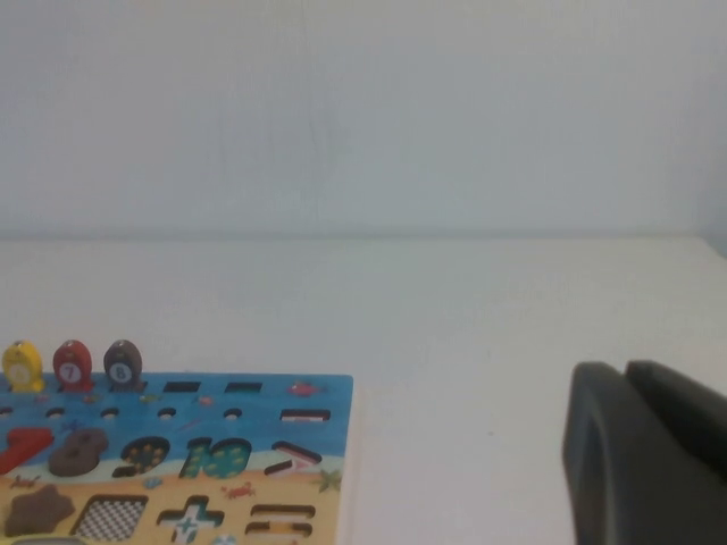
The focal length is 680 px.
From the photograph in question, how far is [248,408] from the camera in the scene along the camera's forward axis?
0.470m

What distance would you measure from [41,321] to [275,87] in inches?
12.46

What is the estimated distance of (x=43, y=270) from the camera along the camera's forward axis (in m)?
0.723

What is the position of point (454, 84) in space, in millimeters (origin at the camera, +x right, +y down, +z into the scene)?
(101, -198, 693)

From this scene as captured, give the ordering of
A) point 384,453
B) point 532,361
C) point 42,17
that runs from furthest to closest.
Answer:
point 42,17
point 532,361
point 384,453

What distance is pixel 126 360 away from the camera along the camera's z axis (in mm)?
483

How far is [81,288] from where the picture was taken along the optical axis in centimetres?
67.7

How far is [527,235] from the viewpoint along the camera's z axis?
764mm

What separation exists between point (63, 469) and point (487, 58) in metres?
0.525

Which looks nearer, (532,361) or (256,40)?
(532,361)

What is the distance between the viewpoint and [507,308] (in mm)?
603

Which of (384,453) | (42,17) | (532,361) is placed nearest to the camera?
(384,453)

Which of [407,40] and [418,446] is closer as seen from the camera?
[418,446]

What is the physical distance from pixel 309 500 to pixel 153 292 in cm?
34.2

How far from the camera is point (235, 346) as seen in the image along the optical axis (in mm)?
559

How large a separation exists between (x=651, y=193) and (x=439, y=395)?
1.322 ft

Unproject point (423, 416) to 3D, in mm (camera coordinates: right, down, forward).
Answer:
(46, 91, 459)

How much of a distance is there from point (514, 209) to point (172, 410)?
0.444 meters

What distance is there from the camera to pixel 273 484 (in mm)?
400

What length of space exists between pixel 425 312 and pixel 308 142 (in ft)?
0.788

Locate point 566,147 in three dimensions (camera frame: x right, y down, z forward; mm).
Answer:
(221, -139, 719)

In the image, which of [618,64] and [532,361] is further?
[618,64]

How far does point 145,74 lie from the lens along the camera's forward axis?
2.283ft
